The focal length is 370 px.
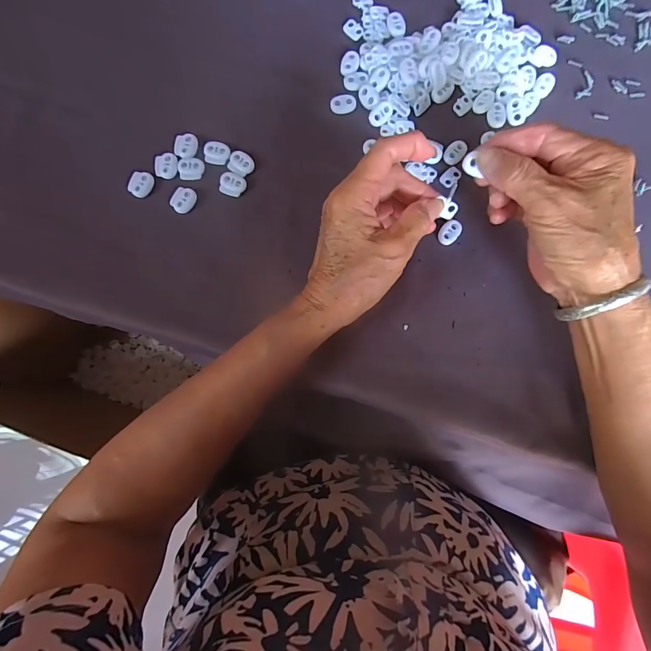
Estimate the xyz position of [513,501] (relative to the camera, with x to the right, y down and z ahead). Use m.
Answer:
(0.177, 0.166, 0.346)

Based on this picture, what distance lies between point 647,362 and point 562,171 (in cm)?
13.0

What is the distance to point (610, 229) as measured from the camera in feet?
0.69

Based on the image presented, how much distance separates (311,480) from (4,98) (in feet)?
1.42

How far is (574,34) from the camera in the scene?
33.0cm

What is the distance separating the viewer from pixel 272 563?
0.885 ft

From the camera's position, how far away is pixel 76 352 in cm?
82.1

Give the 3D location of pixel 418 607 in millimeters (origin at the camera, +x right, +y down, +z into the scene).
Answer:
(52, 157, 204)

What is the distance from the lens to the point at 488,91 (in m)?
0.32

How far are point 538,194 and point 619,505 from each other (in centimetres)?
22.9

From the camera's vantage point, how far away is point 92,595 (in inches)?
7.65

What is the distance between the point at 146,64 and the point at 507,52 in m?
0.33

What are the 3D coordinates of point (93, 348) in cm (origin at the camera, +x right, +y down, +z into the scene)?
(-53.0, 5.3, 83.8)

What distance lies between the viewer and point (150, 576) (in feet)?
0.86

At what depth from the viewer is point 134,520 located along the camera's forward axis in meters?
0.25

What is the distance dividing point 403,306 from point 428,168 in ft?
0.40

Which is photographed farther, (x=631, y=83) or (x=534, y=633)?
(x=631, y=83)

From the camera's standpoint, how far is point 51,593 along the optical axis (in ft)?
0.62

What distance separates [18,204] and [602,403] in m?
0.49

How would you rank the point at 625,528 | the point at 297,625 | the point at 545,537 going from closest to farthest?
the point at 297,625 → the point at 625,528 → the point at 545,537

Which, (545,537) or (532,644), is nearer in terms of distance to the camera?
(532,644)

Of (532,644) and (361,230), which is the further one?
(532,644)

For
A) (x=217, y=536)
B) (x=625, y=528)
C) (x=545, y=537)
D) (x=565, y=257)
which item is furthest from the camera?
(x=545, y=537)
